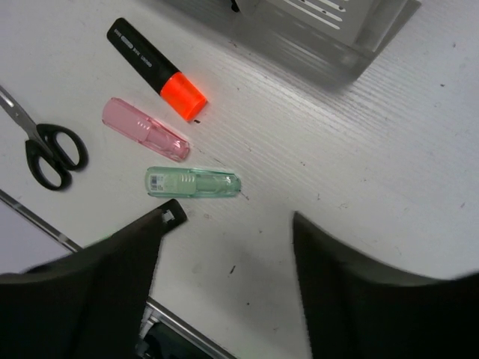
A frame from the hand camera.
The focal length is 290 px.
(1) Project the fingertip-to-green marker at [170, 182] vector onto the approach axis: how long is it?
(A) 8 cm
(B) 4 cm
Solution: A
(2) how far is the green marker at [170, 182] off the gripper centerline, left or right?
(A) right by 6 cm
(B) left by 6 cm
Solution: B
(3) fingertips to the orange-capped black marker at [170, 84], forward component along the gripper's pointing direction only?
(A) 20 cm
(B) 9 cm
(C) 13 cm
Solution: C
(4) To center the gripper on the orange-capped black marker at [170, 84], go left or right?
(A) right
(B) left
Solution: B
